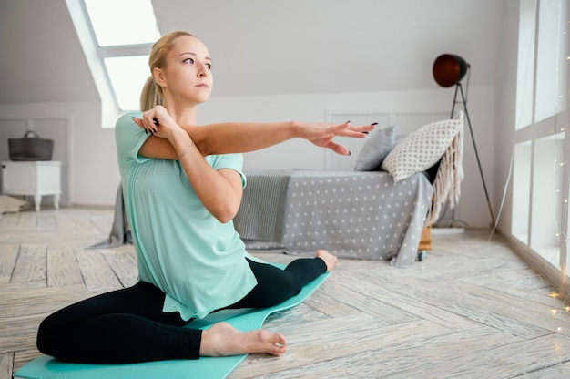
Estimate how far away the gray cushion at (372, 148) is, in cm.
281.8
